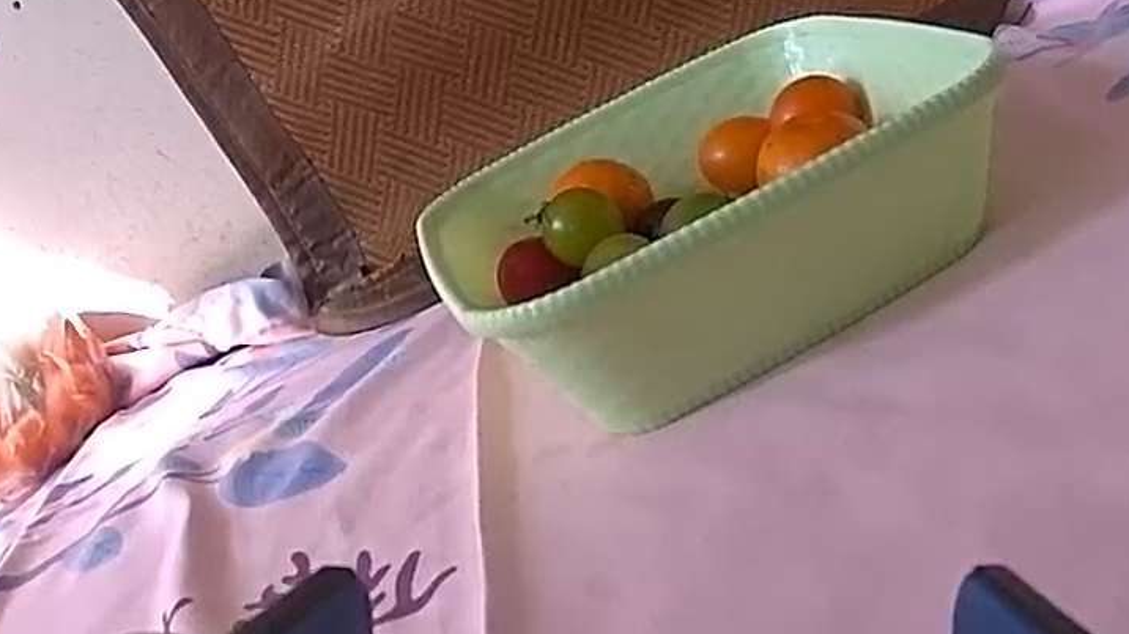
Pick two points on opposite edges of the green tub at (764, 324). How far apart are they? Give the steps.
True span ≈ 15.1 cm
Opposite edges: (490, 341), (1002, 72)
Span in pixels = √((1002 - 490)² + (341 - 72)²) = 578 px
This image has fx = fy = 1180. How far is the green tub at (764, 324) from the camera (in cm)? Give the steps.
Depth = focal length × true span / span in pixels = 1180 × 15.1 / 578 = 30.8 cm
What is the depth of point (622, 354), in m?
0.300
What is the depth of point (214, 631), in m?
0.311
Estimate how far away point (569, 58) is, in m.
0.558
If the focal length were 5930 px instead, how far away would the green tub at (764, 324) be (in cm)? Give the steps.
Depth = focal length × true span / span in pixels = 5930 × 15.1 / 578 = 154.9 cm
